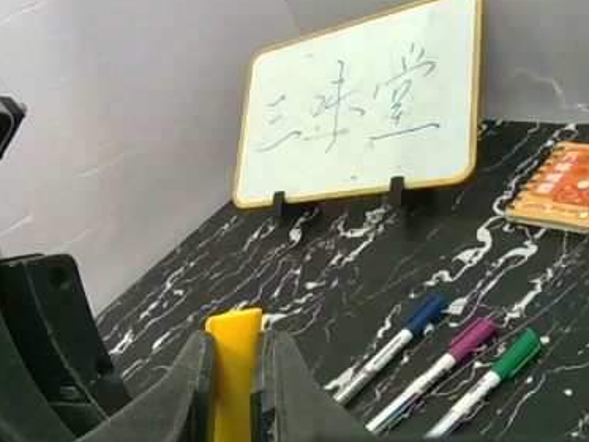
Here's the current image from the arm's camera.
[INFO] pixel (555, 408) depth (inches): 15.2
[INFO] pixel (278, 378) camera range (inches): 4.1
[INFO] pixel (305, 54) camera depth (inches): 29.9
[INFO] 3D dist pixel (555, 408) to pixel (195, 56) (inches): 24.2
